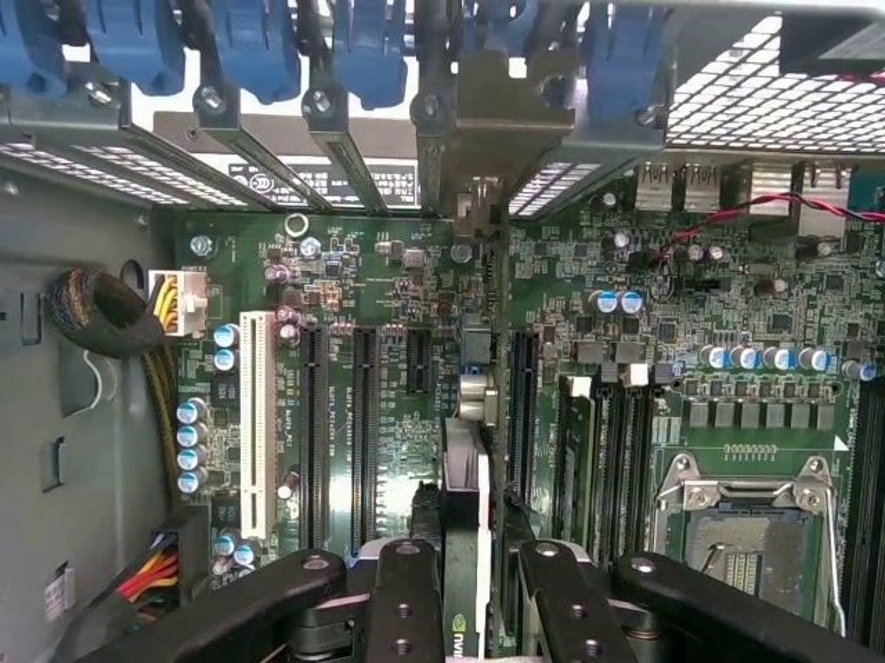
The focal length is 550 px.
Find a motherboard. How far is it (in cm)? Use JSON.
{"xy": [668, 404], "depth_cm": 21.9}
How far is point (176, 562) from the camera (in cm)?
19.6
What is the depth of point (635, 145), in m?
0.10
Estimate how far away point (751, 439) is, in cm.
22.1
